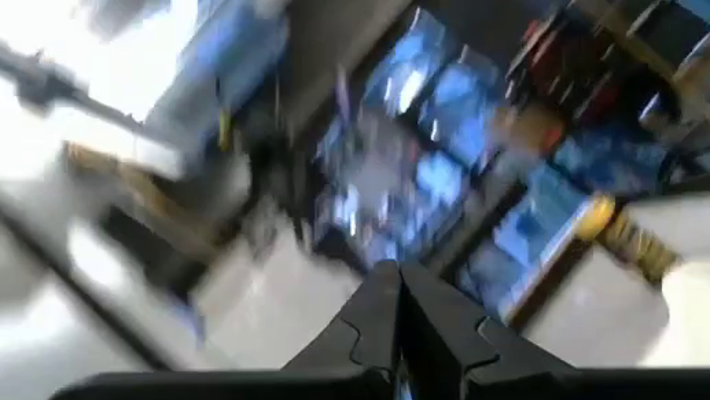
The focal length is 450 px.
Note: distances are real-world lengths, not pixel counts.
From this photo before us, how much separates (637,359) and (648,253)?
120 mm

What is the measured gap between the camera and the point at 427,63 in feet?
11.873

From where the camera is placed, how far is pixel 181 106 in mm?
3198

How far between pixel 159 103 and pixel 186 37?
1.624 ft

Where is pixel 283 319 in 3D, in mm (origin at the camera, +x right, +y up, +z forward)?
(-517, -867, 3231)

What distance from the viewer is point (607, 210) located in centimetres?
50.1

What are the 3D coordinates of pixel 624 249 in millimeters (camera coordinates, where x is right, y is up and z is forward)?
(303, -56, 495)

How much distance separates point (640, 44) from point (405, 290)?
2.835m

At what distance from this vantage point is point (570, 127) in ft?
7.637

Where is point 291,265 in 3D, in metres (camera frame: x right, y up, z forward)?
(-0.472, -0.494, 3.343)

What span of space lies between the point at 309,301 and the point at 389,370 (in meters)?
3.304

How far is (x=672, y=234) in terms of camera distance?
552 mm

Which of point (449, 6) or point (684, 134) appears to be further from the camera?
point (449, 6)

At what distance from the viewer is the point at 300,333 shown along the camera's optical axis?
126.03 inches

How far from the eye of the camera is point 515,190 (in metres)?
1.068

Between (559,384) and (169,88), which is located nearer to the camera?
(559,384)

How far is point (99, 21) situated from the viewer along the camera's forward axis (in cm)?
272.3

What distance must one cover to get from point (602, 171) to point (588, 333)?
243.2 cm

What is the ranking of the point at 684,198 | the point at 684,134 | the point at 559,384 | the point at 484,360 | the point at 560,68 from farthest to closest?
1. the point at 684,134
2. the point at 560,68
3. the point at 684,198
4. the point at 484,360
5. the point at 559,384

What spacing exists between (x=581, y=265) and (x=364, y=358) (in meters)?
0.774

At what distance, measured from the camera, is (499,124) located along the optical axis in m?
2.445

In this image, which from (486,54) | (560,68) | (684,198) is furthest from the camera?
(486,54)

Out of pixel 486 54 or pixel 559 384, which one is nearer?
pixel 559 384
